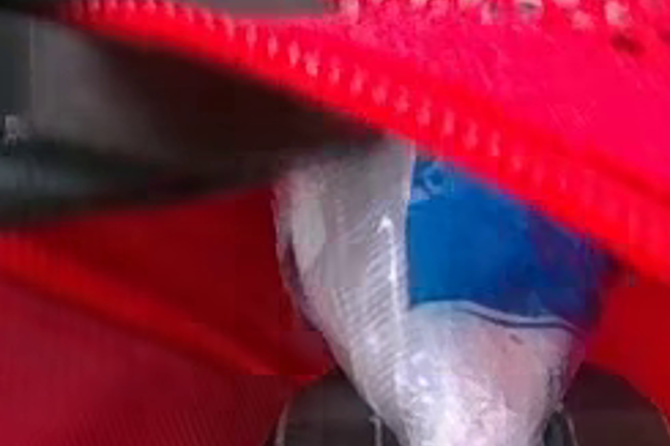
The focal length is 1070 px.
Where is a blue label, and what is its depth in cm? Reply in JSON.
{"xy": [482, 250], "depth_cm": 7.2}
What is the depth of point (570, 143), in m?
0.068
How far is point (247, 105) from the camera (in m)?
0.071
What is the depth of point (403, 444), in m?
0.072
